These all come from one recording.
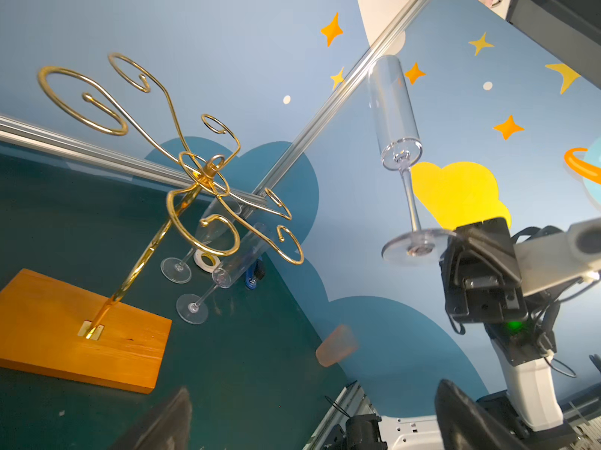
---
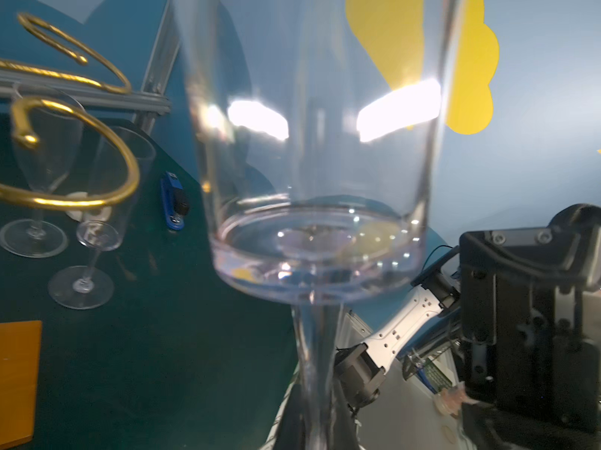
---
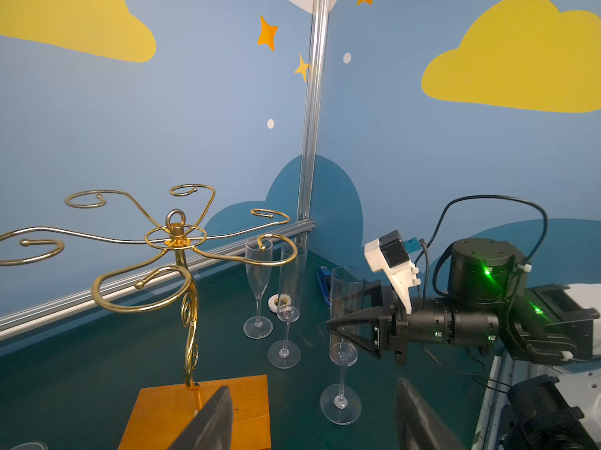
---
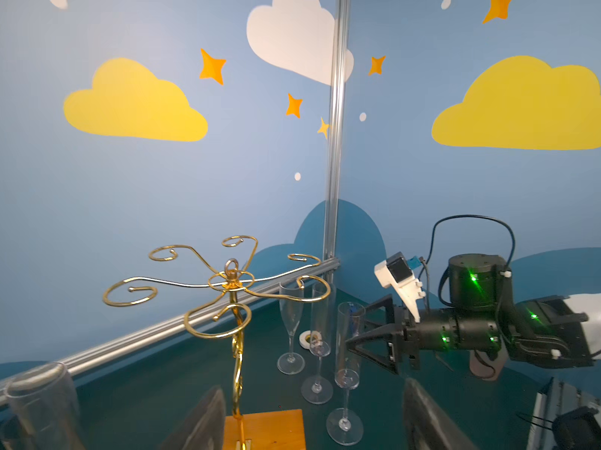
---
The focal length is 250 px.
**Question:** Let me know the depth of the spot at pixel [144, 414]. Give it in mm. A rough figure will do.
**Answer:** About 476 mm.

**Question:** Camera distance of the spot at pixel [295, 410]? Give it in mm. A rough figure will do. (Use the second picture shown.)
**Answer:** About 75 mm.

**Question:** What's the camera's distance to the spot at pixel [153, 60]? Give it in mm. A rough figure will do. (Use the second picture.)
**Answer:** About 693 mm.

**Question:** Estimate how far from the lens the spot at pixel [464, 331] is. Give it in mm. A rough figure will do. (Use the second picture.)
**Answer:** About 165 mm.

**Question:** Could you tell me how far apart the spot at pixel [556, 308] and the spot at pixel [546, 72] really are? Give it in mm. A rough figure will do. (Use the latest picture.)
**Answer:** About 497 mm.

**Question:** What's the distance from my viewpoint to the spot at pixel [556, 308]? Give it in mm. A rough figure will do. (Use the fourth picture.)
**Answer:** About 294 mm.

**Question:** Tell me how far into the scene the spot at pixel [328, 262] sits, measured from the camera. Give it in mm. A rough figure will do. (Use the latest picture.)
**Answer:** About 987 mm.

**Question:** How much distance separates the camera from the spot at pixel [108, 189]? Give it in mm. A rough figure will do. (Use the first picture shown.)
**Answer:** About 597 mm.

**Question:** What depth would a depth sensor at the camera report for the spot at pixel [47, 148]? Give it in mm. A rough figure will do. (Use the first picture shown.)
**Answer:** About 481 mm.

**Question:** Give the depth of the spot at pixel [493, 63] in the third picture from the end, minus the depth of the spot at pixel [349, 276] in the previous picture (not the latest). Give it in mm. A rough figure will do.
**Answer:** 133 mm.

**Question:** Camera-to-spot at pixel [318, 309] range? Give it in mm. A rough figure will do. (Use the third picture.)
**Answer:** About 650 mm.

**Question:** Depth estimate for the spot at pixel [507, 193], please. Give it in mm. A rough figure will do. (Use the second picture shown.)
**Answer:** About 555 mm.

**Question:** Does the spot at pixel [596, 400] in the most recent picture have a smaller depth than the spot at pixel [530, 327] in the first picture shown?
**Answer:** No.

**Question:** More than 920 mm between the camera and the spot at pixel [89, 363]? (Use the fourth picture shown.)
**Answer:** No.

